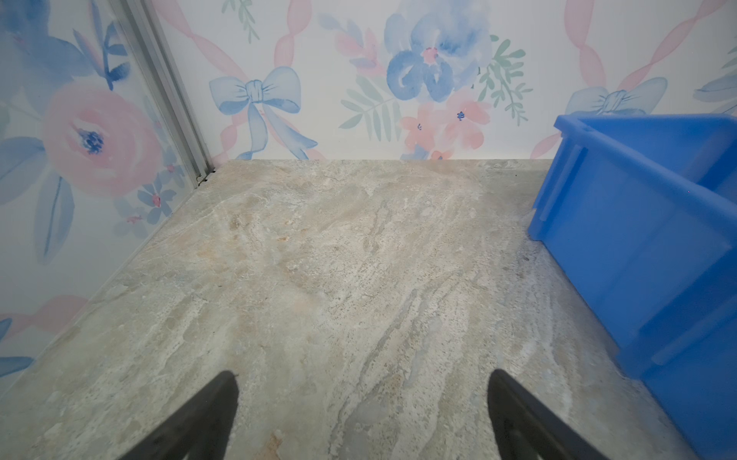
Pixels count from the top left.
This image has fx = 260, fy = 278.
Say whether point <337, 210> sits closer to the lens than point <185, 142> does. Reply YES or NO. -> YES
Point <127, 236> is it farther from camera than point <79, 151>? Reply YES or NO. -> YES
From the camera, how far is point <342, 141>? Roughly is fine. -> 45 centimeters
